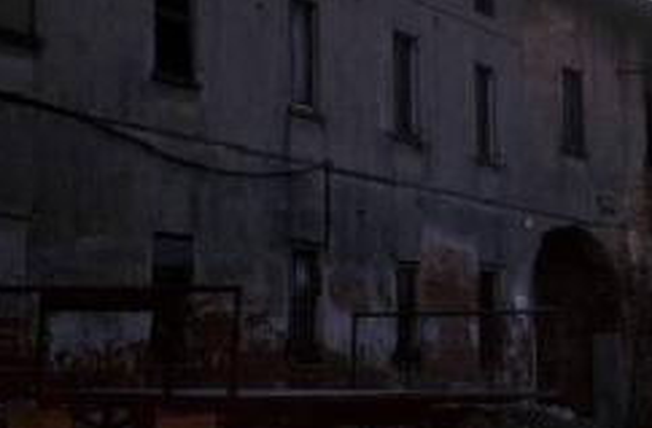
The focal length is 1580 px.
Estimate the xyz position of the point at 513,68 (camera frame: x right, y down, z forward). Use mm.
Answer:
(2880, -2238, 24184)

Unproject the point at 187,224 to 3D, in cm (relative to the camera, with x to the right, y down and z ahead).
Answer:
(-144, 10, 1689)

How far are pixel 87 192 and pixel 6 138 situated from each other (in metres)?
1.20

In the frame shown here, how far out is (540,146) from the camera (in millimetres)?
24850

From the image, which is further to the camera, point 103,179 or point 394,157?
point 394,157

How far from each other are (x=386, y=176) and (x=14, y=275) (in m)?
6.96

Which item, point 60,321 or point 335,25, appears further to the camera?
point 335,25

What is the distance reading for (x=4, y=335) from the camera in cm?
1354

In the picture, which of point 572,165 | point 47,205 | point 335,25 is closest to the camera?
point 47,205

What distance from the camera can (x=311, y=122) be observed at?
754 inches

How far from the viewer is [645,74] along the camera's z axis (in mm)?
28123

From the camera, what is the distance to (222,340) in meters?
17.6

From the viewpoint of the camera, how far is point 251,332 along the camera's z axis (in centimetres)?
1768

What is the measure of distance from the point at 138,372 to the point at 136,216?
61.2 inches

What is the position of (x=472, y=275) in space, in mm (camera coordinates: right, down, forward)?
(2089, 886, 22537)

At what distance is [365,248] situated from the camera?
1987 cm

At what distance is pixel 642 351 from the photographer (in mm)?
27049

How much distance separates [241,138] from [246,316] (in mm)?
1980

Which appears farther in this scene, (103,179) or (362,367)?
(362,367)

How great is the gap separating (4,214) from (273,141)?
4.54 metres

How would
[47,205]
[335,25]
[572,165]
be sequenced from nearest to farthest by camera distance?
[47,205]
[335,25]
[572,165]

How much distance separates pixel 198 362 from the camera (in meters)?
17.2

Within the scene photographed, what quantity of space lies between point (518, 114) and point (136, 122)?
9.32m
